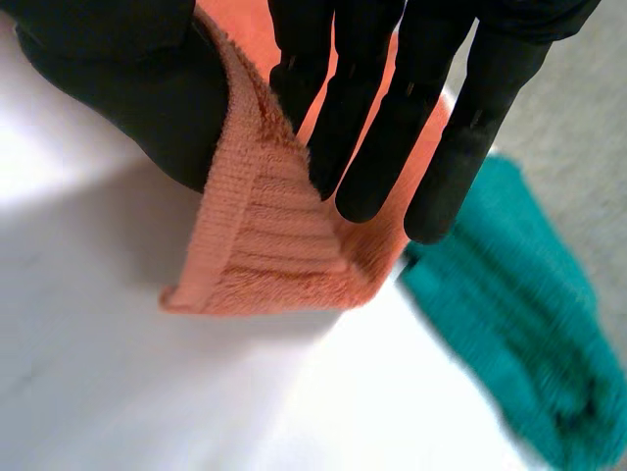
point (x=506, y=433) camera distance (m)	0.222
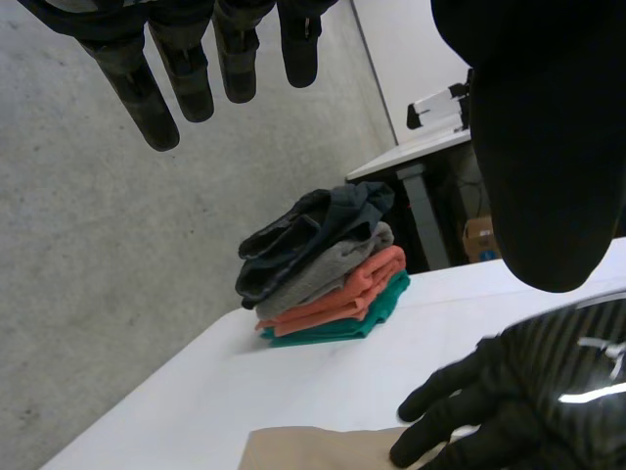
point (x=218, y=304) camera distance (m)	0.912
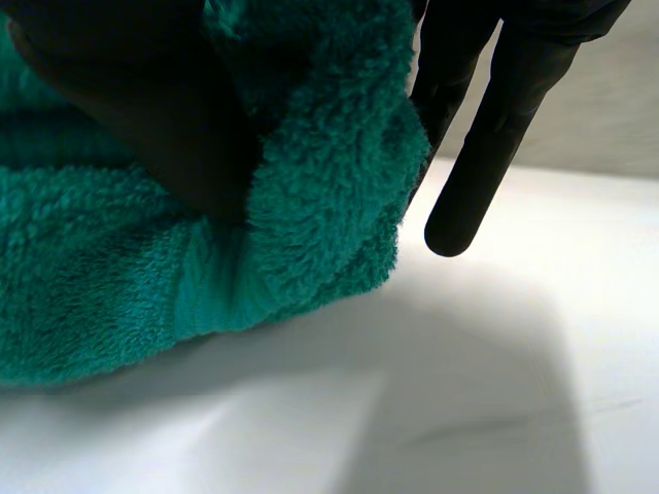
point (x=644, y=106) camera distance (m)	0.475
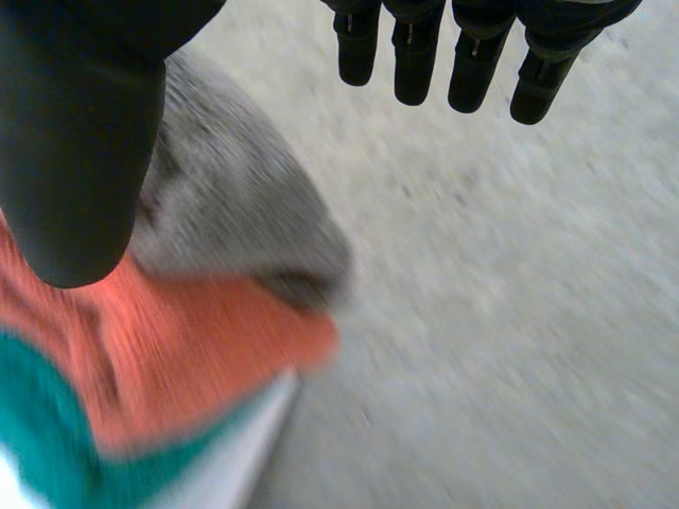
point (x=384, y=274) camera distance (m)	0.594
